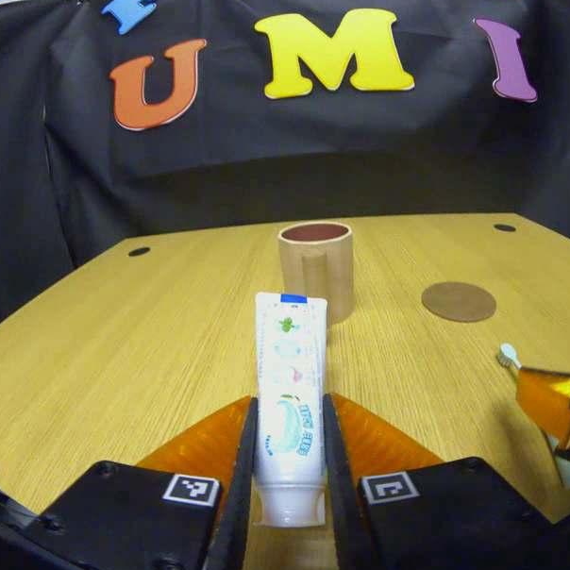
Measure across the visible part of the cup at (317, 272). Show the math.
Real size: about 6.6 cm
Endpoints: (282, 274), (353, 271)
Size in the image = sqrt((353 - 282)^2 + (274 - 271)^2) = 71 px
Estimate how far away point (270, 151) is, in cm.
60.0
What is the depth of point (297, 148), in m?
0.592
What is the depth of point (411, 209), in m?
0.638
